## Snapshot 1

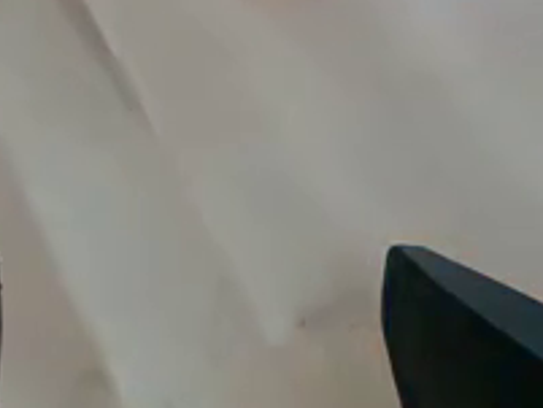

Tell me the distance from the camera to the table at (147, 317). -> 26.2 cm
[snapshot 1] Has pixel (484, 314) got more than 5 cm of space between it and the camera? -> Yep
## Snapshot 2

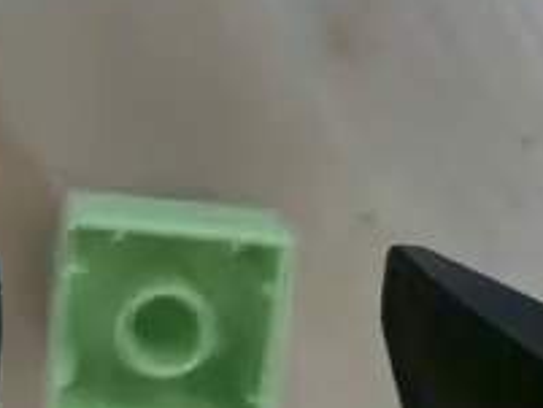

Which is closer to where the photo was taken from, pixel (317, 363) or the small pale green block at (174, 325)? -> The small pale green block at (174, 325)
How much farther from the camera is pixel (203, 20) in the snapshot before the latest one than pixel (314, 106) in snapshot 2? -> 13.3 cm
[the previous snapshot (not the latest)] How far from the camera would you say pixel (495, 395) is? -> 8.9 cm
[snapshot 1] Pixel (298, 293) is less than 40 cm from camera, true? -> Yep
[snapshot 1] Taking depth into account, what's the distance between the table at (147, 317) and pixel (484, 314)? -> 18.1 cm
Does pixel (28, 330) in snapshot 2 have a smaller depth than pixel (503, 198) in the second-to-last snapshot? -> Yep
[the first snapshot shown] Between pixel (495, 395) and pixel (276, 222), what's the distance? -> 17.2 cm
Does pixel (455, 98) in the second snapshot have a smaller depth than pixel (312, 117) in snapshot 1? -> Yep
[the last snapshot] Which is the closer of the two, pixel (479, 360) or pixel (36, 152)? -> Pixel (479, 360)
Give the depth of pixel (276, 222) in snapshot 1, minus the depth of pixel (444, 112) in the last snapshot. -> 11.1 cm
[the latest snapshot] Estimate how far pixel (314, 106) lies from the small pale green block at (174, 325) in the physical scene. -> 4.3 cm
